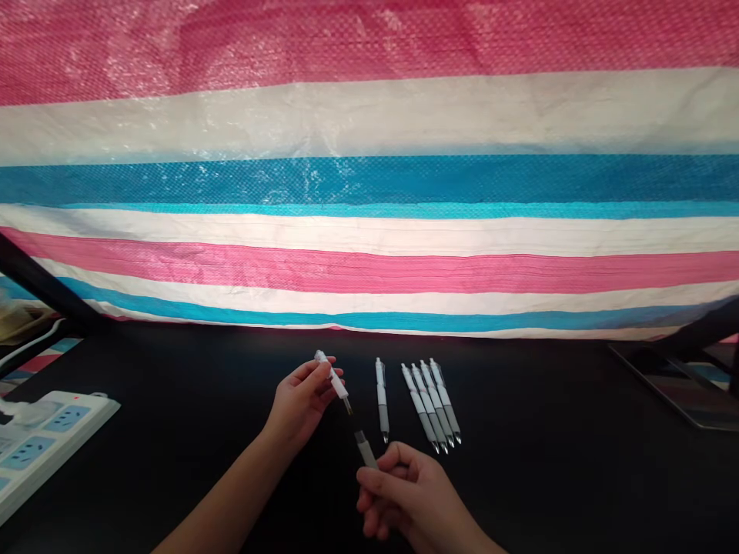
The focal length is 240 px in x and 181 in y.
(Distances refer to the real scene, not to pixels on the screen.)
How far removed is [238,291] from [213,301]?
0.051 metres

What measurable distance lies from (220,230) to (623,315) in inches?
23.78

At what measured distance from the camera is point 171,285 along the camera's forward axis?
0.316 metres

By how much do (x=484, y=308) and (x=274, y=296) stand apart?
0.291 m

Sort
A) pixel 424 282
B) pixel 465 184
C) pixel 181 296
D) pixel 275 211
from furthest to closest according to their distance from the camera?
1. pixel 181 296
2. pixel 424 282
3. pixel 275 211
4. pixel 465 184

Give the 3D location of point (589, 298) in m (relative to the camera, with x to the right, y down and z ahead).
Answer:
(0.291, 0.037, 0.348)

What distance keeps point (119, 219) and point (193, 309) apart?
0.189 meters

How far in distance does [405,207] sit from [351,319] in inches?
8.97

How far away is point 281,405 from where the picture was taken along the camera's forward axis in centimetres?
27.2

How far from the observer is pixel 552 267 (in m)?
0.296

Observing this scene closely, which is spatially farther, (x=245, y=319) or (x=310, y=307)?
(x=245, y=319)

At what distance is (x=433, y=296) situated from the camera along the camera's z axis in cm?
32.2

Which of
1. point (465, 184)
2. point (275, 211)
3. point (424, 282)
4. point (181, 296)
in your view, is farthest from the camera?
point (181, 296)

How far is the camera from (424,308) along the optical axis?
1.136ft

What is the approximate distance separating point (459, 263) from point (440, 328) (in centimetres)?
17.5

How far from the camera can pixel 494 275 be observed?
11.94 inches

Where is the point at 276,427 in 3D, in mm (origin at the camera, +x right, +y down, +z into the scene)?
(-102, 220, 258)

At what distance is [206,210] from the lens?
250mm

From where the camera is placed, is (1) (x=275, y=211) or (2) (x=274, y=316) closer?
(1) (x=275, y=211)

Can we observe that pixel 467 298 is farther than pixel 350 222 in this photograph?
Yes

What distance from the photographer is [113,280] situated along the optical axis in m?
0.331

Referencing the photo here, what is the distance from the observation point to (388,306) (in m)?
0.339

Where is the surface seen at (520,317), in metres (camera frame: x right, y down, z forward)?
(0.225, 0.080, 0.383)
